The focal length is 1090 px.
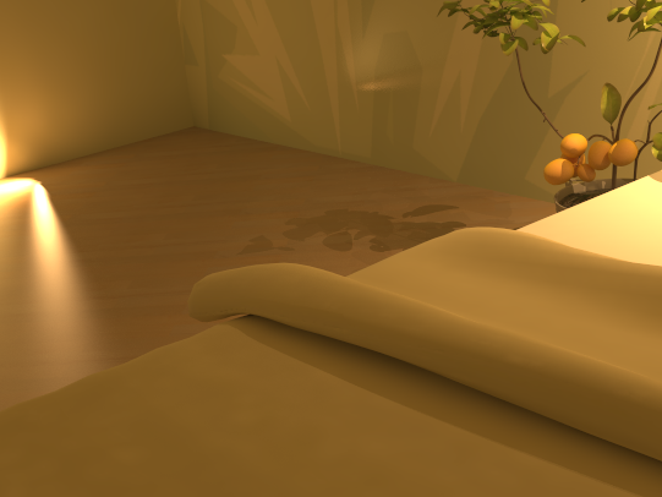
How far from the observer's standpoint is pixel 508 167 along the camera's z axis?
131 inches

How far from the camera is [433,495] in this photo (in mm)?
1086

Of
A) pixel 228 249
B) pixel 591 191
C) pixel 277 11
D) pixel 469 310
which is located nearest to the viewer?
pixel 469 310

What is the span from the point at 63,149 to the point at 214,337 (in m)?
3.07

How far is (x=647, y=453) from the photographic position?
1094 millimetres

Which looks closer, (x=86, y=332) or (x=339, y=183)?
(x=86, y=332)

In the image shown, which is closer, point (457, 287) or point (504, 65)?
point (457, 287)

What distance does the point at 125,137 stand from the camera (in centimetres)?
454

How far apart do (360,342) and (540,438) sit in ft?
0.92

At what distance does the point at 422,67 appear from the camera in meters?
3.48

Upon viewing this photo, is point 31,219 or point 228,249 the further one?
point 31,219

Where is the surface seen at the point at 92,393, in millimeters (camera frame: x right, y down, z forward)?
(-301, 182, 1369)

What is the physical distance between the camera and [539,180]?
10.6 ft

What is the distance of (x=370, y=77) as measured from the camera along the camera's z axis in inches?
146

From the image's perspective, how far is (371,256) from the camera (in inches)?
117

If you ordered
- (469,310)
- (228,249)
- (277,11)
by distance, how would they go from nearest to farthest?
(469,310) < (228,249) < (277,11)

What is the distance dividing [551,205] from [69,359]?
1.48 metres

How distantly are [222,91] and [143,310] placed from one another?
6.20 ft

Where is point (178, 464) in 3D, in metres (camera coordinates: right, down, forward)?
(-0.17, 0.23, 1.19)

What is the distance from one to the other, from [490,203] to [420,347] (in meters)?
2.05

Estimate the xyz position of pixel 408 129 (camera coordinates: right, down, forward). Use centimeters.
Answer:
(26, -40, 363)

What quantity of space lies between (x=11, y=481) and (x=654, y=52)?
2.13 metres

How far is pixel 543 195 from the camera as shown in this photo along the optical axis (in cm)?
324
